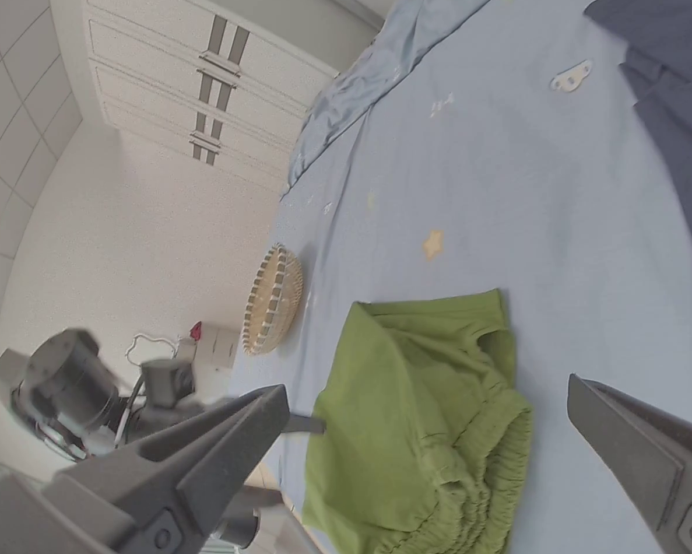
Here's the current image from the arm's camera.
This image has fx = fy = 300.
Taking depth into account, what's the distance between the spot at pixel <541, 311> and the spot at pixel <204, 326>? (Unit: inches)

Close to 140.8 in.

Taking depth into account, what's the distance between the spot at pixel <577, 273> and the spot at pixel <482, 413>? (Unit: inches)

Close to 4.7 in.

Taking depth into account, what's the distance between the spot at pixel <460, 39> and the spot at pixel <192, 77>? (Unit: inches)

Close to 65.7 in.

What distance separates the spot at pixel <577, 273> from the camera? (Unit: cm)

Somewhere near 17.1 cm.

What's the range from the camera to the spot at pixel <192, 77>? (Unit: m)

About 1.466 m.

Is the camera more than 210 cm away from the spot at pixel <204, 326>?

yep

